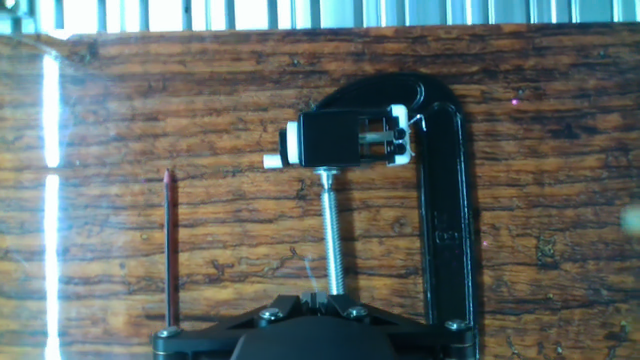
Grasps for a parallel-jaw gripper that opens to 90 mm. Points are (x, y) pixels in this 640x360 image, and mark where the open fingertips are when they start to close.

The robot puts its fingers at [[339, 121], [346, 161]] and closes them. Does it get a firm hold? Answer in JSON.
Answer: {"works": false, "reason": "too_narrow"}

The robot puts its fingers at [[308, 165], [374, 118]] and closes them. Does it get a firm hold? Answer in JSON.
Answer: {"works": false, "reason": "too_narrow"}

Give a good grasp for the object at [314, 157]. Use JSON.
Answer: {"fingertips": [[339, 101], [344, 181]]}

